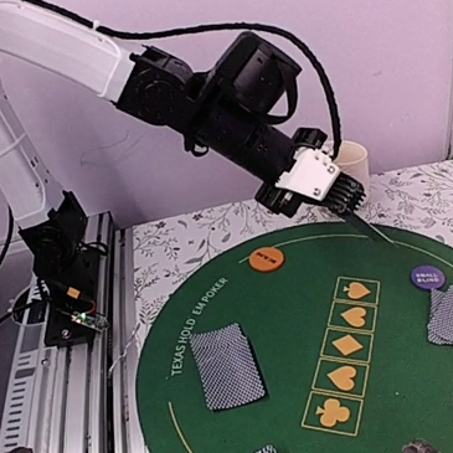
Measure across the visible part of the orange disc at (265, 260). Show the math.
Real size ≈ 4.7 cm
Edges: (250, 260), (283, 260)
Size in pixels = 283 - 250 = 33 px
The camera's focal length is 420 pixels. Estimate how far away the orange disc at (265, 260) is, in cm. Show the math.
Depth = focal length * real size / size in pixels = 420 * 4.7 / 33 = 59.8 cm
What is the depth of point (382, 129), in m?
0.762
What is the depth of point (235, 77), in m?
0.380
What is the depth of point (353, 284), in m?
0.527
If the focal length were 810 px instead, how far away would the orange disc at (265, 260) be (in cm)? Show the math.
Depth = focal length * real size / size in pixels = 810 * 4.7 / 33 = 115.4 cm
